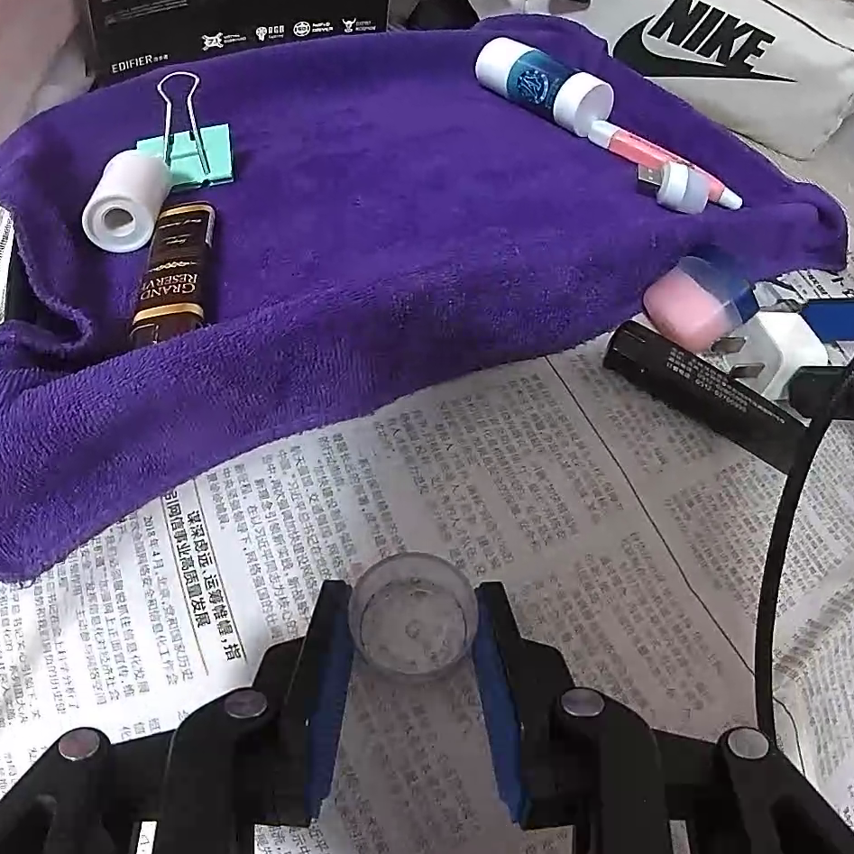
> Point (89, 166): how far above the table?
2.4 cm
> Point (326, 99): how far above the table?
2.0 cm
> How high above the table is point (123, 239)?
1.8 cm
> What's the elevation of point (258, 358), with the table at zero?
3.1 cm
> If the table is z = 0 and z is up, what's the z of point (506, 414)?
0.0 cm
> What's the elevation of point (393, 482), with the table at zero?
0.0 cm
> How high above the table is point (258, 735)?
4.3 cm
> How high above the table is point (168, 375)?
3.5 cm
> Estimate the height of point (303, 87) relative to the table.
2.7 cm
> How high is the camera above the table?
12.5 cm
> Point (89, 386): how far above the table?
3.8 cm
